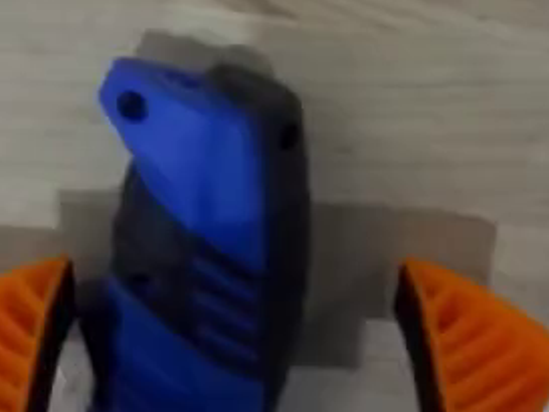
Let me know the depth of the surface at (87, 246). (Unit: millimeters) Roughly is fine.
209 mm
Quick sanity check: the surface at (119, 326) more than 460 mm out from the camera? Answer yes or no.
no
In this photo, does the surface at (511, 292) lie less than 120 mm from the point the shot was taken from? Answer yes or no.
no
